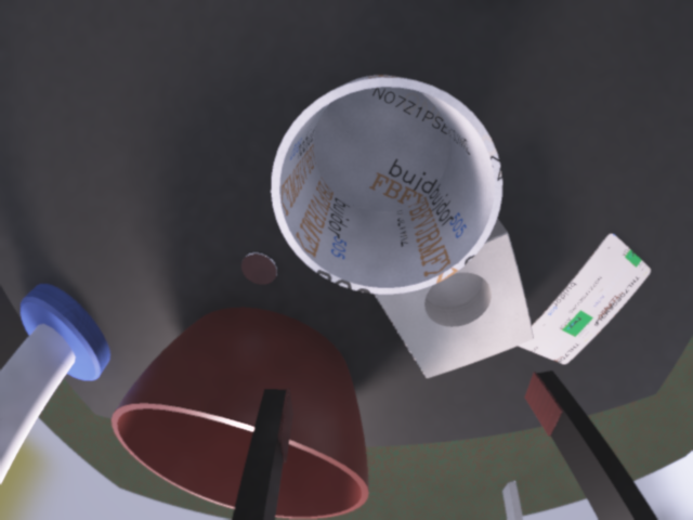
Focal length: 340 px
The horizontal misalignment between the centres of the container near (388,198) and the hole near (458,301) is 6.6 cm.
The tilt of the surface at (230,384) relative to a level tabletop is 84°.
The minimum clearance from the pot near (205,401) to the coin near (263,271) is 1.7 cm.
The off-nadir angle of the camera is 32°.
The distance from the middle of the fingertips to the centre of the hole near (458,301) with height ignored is 2.1 cm.
